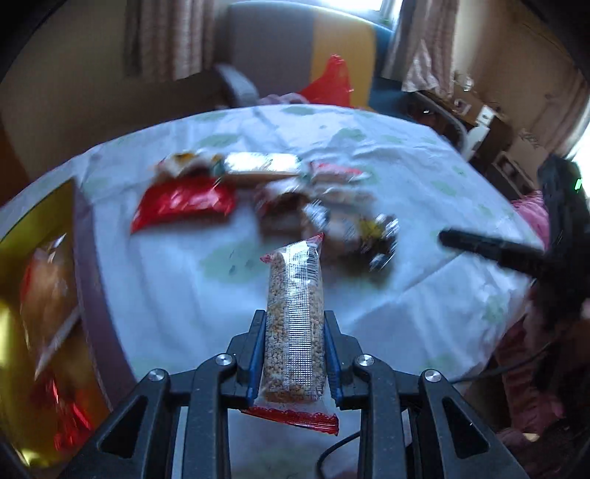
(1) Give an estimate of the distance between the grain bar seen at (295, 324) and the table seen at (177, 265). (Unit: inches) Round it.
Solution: Roughly 6 inches
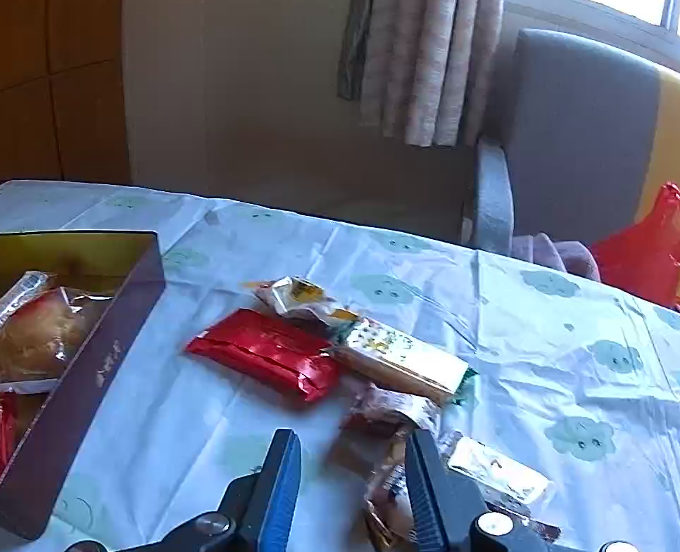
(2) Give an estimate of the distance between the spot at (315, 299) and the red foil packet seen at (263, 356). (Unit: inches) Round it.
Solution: Roughly 3 inches
